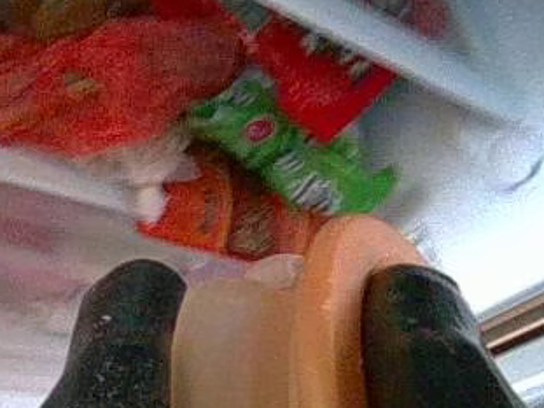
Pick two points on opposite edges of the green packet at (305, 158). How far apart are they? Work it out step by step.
Real size ≈ 14.8 cm
Edge pixels: (218, 96), (375, 207)
Size in the image = sqrt((375 - 218)^2 + (207 - 96)^2) = 192 px
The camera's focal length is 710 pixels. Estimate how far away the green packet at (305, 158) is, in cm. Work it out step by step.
Depth = focal length * real size / size in the image = 710 * 14.8 / 192 = 54.7 cm
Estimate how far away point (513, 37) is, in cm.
53.0
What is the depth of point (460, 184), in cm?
55.6
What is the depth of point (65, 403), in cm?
6.9
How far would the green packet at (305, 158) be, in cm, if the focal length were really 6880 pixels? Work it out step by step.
Depth = focal length * real size / size in the image = 6880 * 14.8 / 192 = 530.3 cm
